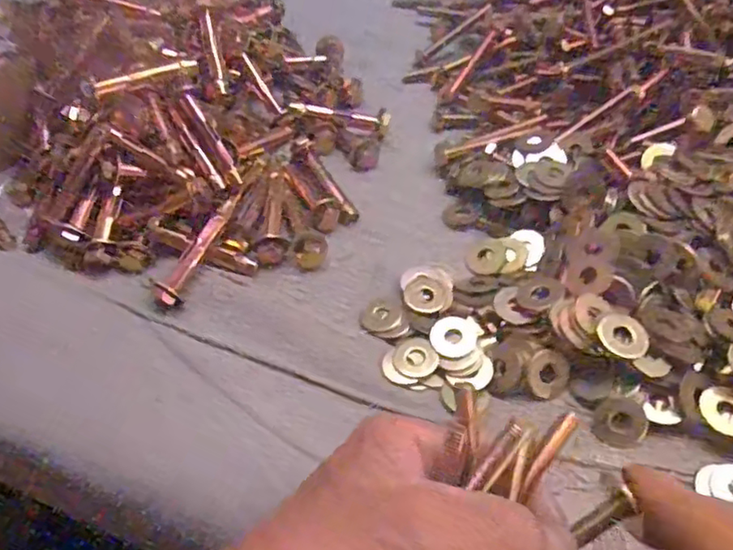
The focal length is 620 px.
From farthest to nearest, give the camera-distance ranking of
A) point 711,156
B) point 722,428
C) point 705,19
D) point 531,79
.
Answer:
point 531,79, point 705,19, point 711,156, point 722,428

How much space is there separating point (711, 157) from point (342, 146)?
198 mm

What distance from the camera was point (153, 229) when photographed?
0.324 m

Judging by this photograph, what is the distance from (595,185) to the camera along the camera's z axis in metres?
0.321

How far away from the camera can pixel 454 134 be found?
1.289 feet

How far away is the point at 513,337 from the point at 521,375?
0.019 metres

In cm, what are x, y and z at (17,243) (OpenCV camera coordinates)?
(-19.5, -1.8, 33.4)

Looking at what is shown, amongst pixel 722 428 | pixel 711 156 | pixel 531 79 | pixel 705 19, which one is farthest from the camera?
pixel 531 79

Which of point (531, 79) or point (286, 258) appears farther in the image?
point (531, 79)

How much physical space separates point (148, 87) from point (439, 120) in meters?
0.181

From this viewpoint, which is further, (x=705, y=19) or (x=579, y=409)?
(x=705, y=19)

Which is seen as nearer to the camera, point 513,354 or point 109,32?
point 513,354

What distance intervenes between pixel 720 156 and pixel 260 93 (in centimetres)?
26.1

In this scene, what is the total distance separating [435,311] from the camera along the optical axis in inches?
11.94

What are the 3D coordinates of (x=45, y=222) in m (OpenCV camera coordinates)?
(-0.179, -0.029, 0.333)

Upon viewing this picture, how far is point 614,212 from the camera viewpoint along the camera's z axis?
0.305 metres

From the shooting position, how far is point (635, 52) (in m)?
0.369

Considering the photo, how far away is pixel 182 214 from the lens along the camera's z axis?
1.062ft

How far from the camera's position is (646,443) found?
0.264m

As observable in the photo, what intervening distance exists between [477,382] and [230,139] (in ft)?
0.649

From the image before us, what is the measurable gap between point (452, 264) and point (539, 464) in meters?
0.135

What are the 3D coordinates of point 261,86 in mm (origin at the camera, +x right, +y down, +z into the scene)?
(-68, -121, 394)

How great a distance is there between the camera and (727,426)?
26.0cm
